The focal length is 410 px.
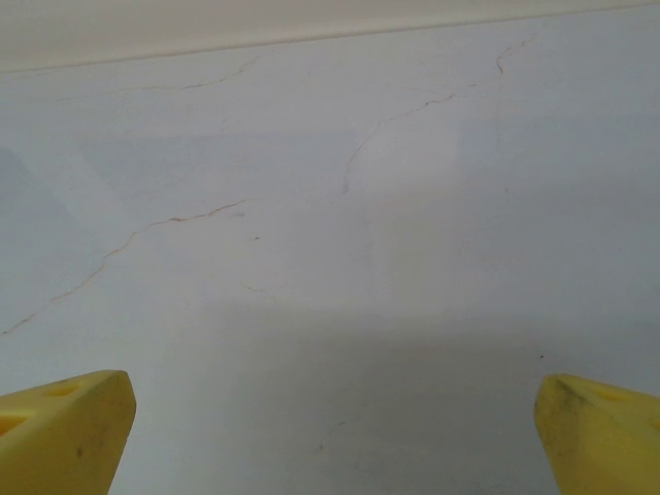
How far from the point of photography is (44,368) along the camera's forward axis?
0.655 ft

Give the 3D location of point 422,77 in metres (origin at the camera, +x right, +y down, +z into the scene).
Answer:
(0.073, -0.131, 0.311)

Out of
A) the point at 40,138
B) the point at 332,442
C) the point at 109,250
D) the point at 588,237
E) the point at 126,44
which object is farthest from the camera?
the point at 126,44

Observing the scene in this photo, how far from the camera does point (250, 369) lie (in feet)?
0.60

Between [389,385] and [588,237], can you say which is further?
[588,237]

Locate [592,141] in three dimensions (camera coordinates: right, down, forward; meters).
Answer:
(0.156, -0.063, 0.237)

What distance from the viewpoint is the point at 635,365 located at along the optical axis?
0.510 feet

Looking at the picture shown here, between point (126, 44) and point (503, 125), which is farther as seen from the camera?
point (126, 44)

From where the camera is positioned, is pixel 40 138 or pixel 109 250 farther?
pixel 40 138

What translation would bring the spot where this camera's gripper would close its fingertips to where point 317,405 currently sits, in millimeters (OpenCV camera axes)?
(-6, 32, 73)

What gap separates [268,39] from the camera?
0.42 meters

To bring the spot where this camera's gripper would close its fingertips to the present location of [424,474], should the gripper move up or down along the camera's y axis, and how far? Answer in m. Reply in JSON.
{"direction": "down", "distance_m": 0.048}

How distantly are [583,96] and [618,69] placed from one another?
42 mm

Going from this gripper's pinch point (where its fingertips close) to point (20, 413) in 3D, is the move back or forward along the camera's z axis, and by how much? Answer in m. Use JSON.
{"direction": "back", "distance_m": 0.023}

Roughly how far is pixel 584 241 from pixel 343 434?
0.475ft

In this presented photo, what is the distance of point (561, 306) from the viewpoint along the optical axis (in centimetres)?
17.6

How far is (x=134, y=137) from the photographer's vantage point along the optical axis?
1.067 ft

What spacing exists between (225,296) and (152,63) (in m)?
0.32

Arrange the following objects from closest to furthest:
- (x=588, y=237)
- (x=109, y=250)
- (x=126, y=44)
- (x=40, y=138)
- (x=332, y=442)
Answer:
(x=332, y=442) → (x=588, y=237) → (x=109, y=250) → (x=40, y=138) → (x=126, y=44)

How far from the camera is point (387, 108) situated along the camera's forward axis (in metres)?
0.29

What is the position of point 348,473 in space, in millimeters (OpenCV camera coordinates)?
(7, 84, 149)

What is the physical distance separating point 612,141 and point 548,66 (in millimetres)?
92

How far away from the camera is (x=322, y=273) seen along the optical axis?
0.21m

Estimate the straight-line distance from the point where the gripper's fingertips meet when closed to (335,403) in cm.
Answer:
7.8

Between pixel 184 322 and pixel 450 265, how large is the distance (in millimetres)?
136

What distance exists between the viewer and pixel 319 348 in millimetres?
183

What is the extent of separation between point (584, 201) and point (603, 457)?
0.17 m
